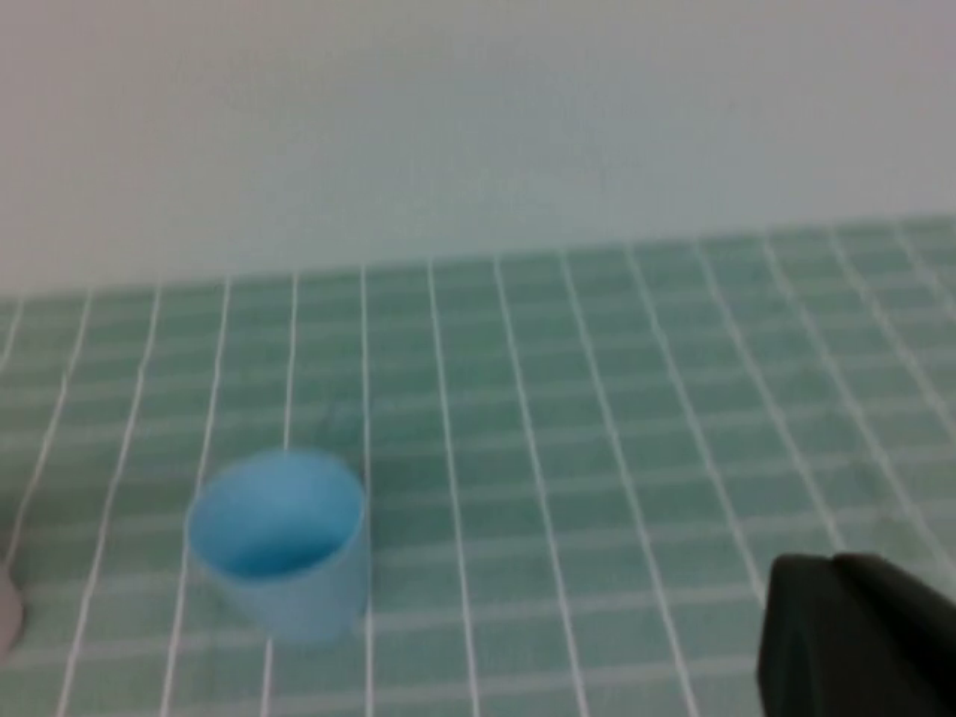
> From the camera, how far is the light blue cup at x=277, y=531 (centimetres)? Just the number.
43.9
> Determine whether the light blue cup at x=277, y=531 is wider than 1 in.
yes
